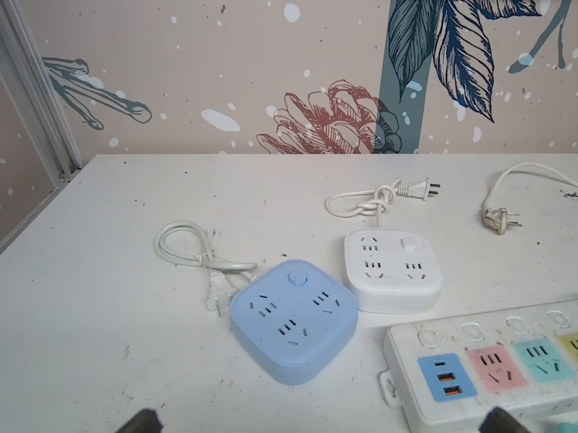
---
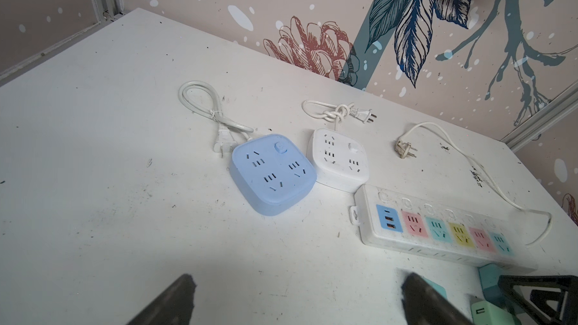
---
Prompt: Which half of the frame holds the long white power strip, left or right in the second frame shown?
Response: right

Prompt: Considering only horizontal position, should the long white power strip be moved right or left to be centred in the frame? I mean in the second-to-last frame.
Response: left

